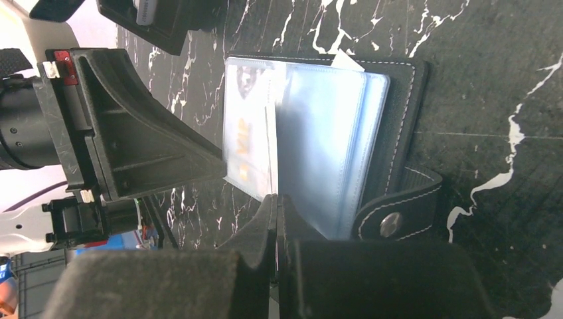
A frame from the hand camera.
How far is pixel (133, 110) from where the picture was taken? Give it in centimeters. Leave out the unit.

19.0

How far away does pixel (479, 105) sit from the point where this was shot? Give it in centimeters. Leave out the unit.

10.0

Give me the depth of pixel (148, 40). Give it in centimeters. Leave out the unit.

23.9

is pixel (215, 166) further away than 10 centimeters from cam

yep

